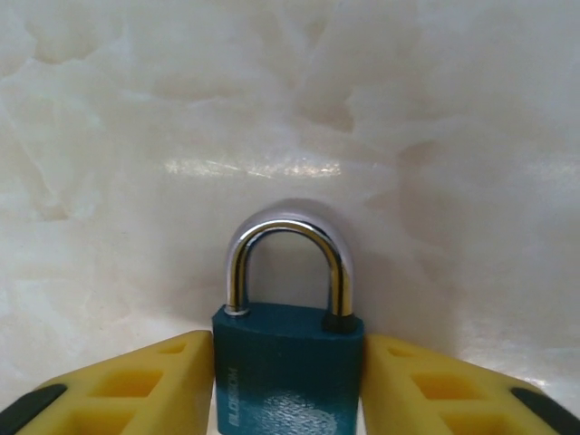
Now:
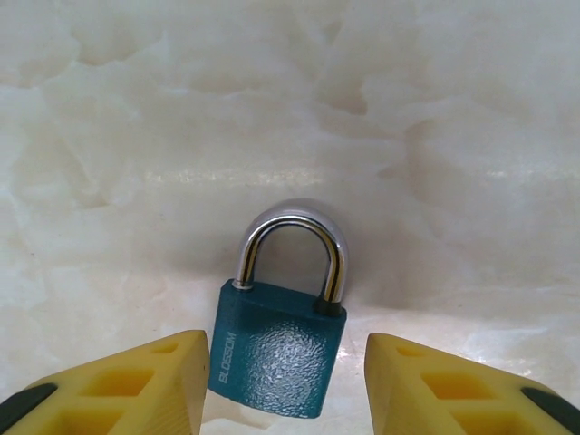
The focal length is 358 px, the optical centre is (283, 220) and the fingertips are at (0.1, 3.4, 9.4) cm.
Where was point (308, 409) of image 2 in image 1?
out of view
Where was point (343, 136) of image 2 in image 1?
[325, 156]
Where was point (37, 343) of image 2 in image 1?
[1, 357]
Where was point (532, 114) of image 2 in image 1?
[555, 140]
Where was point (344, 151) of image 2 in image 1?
[326, 174]
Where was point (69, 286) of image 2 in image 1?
[31, 301]
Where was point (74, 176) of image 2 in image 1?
[34, 184]
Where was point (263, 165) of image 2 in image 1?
[235, 182]
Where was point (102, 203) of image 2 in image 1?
[63, 216]
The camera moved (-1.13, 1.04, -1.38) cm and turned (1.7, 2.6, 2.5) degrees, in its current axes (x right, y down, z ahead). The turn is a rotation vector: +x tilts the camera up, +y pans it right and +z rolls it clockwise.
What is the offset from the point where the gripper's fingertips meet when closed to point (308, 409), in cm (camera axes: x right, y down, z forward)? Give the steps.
Match in image 1: out of view, so can't triangulate
Depth by eye ≈ 10.4 cm
Right of the camera = (x - centre x) × depth / focal length = (308 - 283) × 10.4 / 358 = 0.7 cm
Down from the camera = (y - centre y) × depth / focal length = (409 - 220) × 10.4 / 358 = 5.5 cm
From the fingertips = (right, down, depth) - fingertips = (0.7, 5.5, 10.4) - (0.1, 3.4, 9.4) = (0.6, 2.1, 1.0) cm
Between the fingers? no
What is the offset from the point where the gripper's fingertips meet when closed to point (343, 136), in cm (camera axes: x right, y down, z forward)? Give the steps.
Match in image 1: (325, 156)
Lens distortion: small
With the camera's turn undone = (325, 156) rotated by (-1.7, -2.6, -2.5) degrees = (306, 166)
Disparity in x = 306 - 343 = -37 px
Pixels from centre = 306 - 283 = 23 px
Depth = (focal length × move right - pixels from centre × move ahead) / disparity = (358 × (-1.13) - 23 × (-1.38)) / (-37) = (-404.54 - (-31.74)) / (-37) = -372.8 / (-37) = 10.1 cm
Right of the camera = (x - centre x) × depth / focal length = (343 - 283) × 10.1 / 358 = 1.7 cm
Down from the camera = (y - centre y) × depth / focal length = (136 - 220) × 10.1 / 358 = -2.4 cm
From the fingertips = (right, down, depth) - fingertips = (1.7, -2.4, 10.1) - (0.1, 3.4, 9.4) = (1.6, -5.8, 0.7) cm
Between the fingers? no
